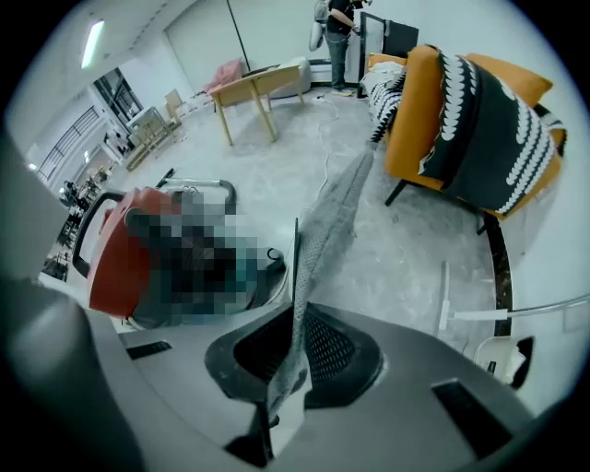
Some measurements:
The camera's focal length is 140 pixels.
pixel [346, 119] vs pixel [395, 161] nearer camera = Pixel [395, 161].
camera range to pixel [350, 134] = 79.7 centimeters.
distance pixel [350, 134] to pixel [276, 253] = 95.4 centimeters.
nearest pick (pixel [289, 248], pixel [276, 253]) = Pixel [276, 253].
